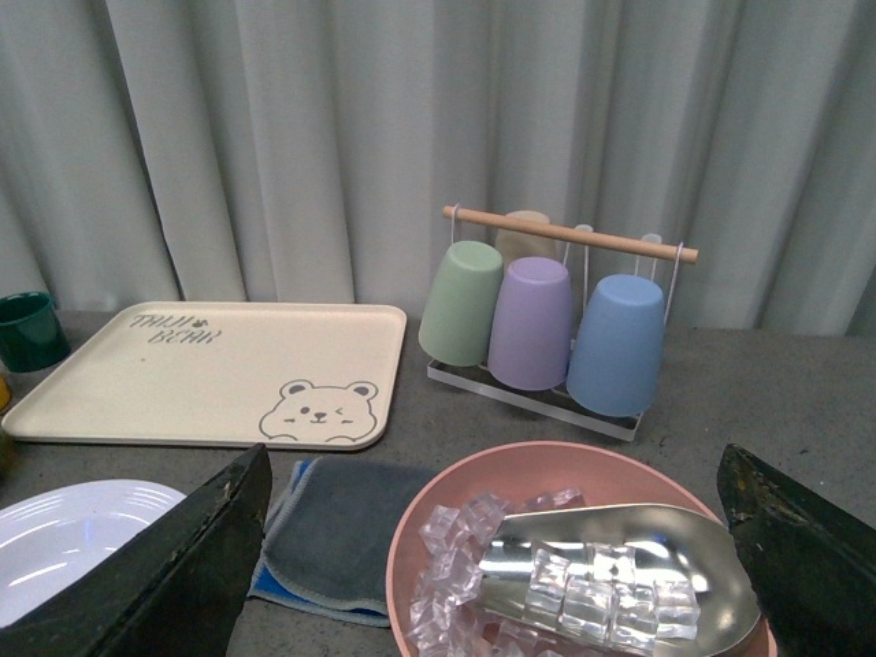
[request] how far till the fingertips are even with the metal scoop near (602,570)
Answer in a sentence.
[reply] Measured along the approach axis, the fingertips are short of the metal scoop near (602,570) by 0.124 m.
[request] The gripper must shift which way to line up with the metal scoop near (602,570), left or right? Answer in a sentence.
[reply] In this image, the metal scoop near (602,570) sits on the gripper's right.
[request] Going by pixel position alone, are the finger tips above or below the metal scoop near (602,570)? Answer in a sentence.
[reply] The finger tips appear above the metal scoop near (602,570) in the shot.
